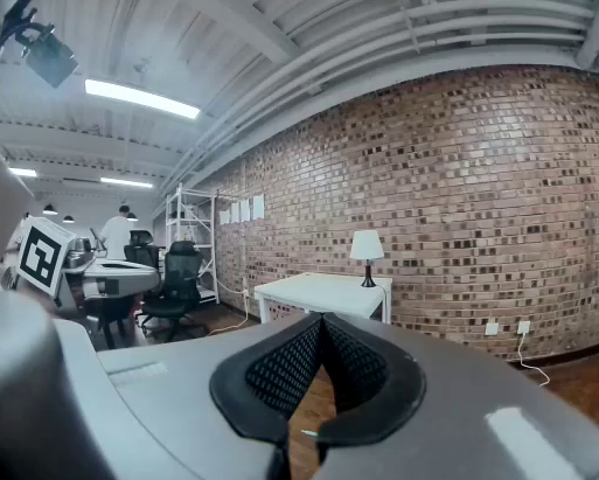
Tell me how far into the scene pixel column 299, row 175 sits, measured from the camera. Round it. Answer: 1.8 m
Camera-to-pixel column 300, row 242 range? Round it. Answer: 1.8 m
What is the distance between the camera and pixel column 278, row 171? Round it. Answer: 2.0 m
